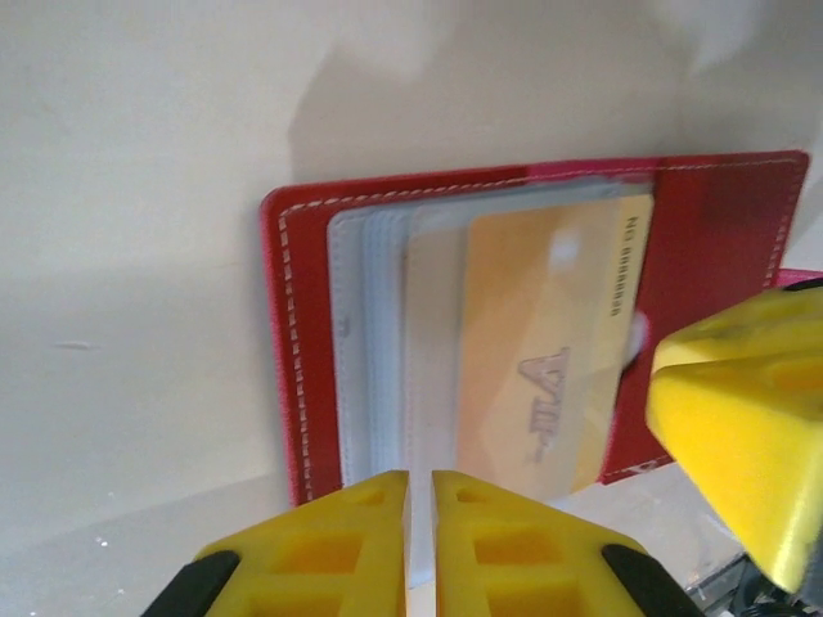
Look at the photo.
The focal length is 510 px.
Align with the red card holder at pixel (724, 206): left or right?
Right
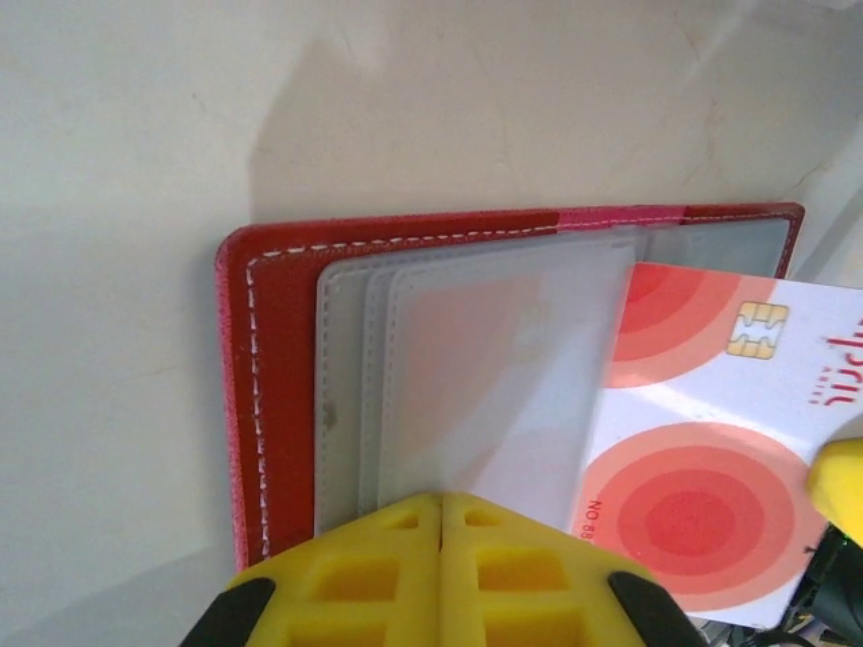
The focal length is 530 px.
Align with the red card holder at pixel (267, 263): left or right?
Left
